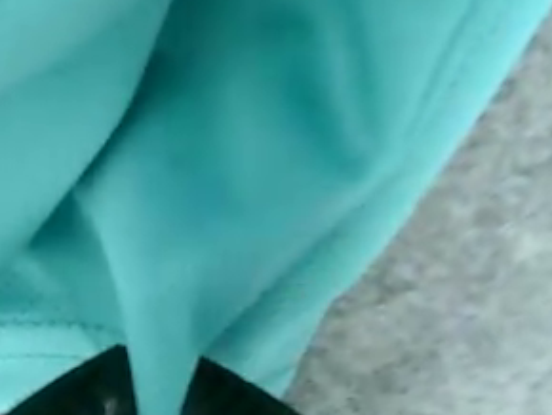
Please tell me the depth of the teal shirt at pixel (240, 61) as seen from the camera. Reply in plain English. The z-distance from the camera to the teal shirt at pixel (240, 61) is 11 cm.
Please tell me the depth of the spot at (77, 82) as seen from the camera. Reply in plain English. The z-distance from the camera to the spot at (77, 82) is 10 cm.
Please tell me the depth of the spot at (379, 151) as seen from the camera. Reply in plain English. The z-distance from the camera to the spot at (379, 151) is 11 cm.
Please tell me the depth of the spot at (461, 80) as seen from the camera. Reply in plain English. The z-distance from the camera to the spot at (461, 80) is 12 cm.
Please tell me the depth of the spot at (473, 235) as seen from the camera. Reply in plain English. The z-distance from the camera to the spot at (473, 235) is 15 cm.
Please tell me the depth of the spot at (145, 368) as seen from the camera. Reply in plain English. The z-distance from the camera to the spot at (145, 368) is 12 cm.
